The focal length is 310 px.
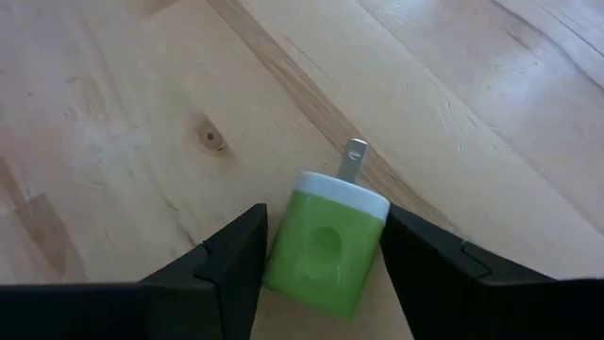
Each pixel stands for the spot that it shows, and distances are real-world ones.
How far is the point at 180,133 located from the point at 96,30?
0.066m

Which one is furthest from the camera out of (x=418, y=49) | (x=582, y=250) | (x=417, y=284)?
(x=418, y=49)

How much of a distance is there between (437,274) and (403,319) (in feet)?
0.144

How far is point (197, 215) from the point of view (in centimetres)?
11.3

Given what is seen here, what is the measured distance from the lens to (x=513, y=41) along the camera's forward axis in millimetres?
142

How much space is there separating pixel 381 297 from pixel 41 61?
0.168 m

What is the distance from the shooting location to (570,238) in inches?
4.49

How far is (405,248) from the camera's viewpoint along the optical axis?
0.278 feet

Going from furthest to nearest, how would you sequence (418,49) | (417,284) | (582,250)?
(418,49)
(582,250)
(417,284)

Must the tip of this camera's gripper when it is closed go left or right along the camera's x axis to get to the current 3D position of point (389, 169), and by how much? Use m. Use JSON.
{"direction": "right", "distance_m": 0.024}

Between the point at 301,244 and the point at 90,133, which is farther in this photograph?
the point at 90,133

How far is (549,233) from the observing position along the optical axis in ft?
0.375

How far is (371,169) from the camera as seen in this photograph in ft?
0.395

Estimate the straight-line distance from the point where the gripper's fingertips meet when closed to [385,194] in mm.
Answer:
24

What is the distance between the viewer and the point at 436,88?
133 millimetres

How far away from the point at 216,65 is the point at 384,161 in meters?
0.082

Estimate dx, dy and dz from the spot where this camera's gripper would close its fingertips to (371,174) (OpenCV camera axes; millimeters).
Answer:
(16, -16, 11)

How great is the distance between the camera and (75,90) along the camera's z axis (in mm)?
127

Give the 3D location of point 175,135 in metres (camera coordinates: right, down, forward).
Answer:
(-0.050, -0.013, 0.122)

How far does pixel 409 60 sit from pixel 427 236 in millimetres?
89

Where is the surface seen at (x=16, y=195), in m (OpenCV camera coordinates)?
(-0.106, 0.010, 0.113)

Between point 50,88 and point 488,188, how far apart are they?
18.3cm

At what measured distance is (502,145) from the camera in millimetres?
125

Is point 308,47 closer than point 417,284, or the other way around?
point 417,284

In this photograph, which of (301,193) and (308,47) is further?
(308,47)

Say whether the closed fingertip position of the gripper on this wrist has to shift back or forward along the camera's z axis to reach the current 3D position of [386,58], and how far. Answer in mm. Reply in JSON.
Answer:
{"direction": "forward", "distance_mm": 28}

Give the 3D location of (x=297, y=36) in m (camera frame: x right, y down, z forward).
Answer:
(-0.002, -0.059, 0.139)
